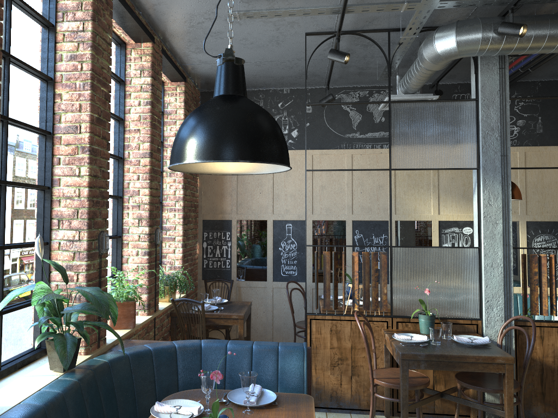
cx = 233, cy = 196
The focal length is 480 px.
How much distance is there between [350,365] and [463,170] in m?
2.96

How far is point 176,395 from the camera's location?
2.68 m

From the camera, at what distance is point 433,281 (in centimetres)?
407

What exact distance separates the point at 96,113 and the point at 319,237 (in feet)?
11.9

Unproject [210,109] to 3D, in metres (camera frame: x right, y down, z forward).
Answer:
(-0.09, -0.34, 1.90)

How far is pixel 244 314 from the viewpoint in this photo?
185 inches

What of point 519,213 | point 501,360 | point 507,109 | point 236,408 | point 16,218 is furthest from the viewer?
point 519,213

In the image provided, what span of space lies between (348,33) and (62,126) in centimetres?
263

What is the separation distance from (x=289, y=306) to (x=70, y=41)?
162 inches

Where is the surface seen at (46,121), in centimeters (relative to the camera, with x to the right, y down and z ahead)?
(-117, -47, 300)

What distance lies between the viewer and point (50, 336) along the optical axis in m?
2.60

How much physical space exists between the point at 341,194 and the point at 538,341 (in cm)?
261

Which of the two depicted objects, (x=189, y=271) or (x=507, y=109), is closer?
(x=507, y=109)

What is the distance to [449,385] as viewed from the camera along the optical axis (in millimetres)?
3993

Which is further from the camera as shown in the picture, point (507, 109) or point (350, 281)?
point (350, 281)

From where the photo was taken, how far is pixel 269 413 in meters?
2.44

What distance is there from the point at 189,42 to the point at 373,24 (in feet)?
5.46

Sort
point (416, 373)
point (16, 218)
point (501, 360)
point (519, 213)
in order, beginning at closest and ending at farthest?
point (16, 218)
point (501, 360)
point (416, 373)
point (519, 213)

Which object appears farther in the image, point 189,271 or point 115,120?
point 189,271

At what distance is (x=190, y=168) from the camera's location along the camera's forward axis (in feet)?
7.31

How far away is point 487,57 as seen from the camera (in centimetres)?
404

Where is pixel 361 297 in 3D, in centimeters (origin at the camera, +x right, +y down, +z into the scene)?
(149, 118, 556)

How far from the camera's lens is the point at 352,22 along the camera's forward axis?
4.06m
